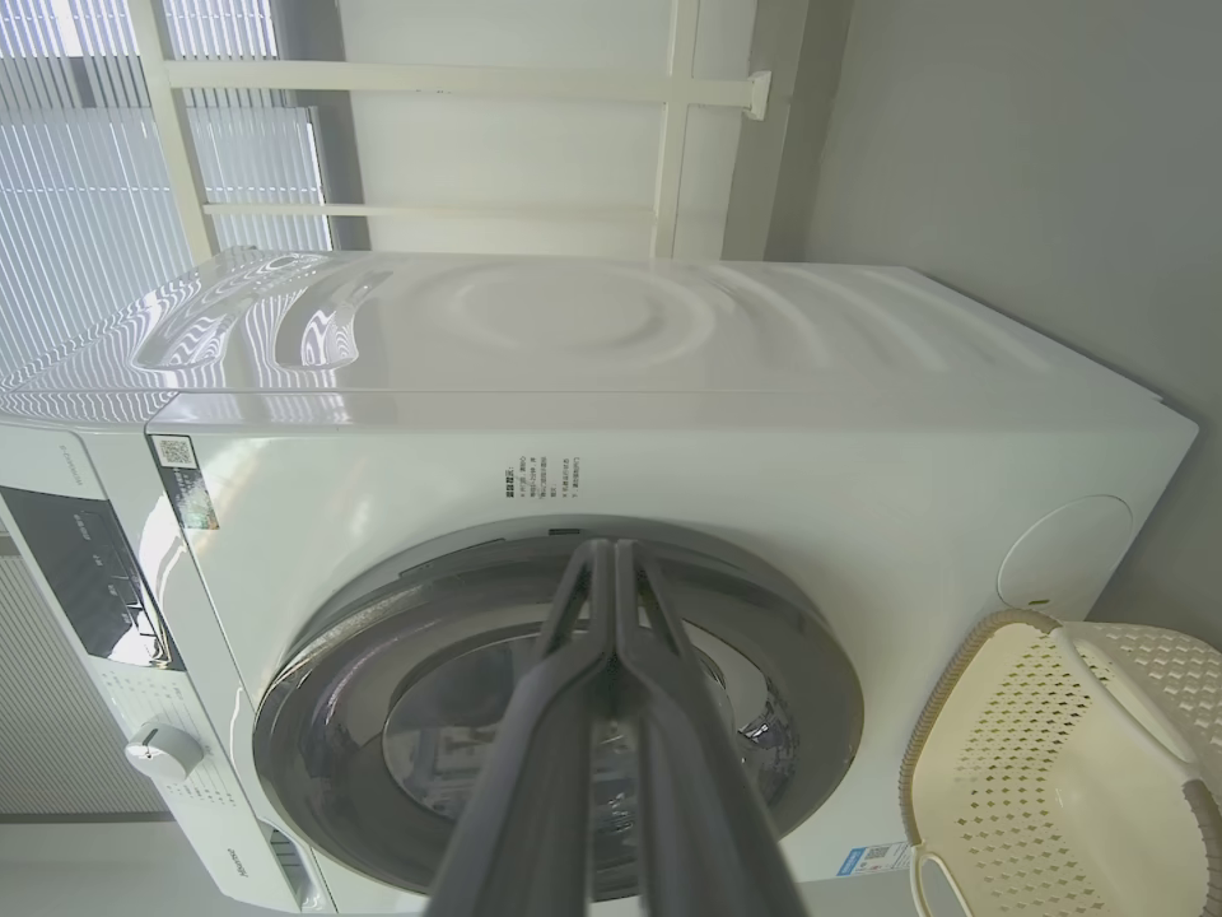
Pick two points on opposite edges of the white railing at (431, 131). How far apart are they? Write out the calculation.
True span ≈ 92.8 cm
Endpoints: (158, 131), (685, 131)
Apparent span = 685 − 158 = 527 px
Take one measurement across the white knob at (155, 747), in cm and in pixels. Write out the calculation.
True span ≈ 5.3 cm
Endpoints: (134, 736), (193, 769)
Apparent span = √((193 − 134)² + (769 − 736)²) = 68 px
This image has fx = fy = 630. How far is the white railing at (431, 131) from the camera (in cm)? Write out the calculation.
Depth = focal length × true span ÷ apparent span = 630 × 92.8 ÷ 527 = 110.9 cm
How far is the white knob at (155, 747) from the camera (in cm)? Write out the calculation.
Depth = focal length × true span ÷ apparent span = 630 × 5.3 ÷ 68 = 49.1 cm
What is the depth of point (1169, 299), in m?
0.47
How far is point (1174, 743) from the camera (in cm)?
34.4
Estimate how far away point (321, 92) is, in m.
1.11
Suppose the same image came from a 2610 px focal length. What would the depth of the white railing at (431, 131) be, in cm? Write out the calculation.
Depth = focal length × true span ÷ apparent span = 2610 × 92.8 ÷ 527 = 459.6 cm
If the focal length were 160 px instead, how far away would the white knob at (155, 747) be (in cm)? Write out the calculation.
Depth = focal length × true span ÷ apparent span = 160 × 5.3 ÷ 68 = 12.5 cm
